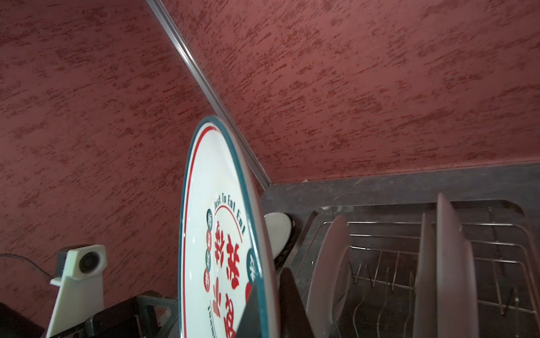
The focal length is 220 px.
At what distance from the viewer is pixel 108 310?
0.262m

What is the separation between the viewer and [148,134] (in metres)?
0.735

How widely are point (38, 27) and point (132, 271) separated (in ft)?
2.271

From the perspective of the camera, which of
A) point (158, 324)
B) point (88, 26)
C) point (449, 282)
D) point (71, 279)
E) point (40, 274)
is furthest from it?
point (88, 26)

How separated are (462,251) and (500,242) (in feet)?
0.789

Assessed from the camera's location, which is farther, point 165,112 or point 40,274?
point 165,112

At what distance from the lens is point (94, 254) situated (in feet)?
0.881

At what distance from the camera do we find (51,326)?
23.4 centimetres

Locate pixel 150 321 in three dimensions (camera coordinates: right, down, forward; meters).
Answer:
(-0.150, 0.179, 0.281)

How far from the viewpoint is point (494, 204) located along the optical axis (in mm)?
391

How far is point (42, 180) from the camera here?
0.563m

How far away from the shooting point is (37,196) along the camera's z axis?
0.556 metres

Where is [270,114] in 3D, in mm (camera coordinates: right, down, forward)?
(2, -184, 773)

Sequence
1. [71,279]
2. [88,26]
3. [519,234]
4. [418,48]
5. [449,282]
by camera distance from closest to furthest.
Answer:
1. [449,282]
2. [71,279]
3. [519,234]
4. [418,48]
5. [88,26]

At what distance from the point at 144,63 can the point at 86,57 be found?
0.516ft

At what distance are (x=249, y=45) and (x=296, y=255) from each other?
581mm

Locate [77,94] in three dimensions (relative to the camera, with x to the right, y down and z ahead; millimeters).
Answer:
(-556, -202, 619)

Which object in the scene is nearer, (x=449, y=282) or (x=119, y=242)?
(x=449, y=282)

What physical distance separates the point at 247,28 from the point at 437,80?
496 mm

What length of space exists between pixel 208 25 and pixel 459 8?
658 millimetres

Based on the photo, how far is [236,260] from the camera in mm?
132

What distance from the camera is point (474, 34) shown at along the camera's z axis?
371mm

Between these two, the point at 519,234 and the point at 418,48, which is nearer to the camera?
the point at 519,234
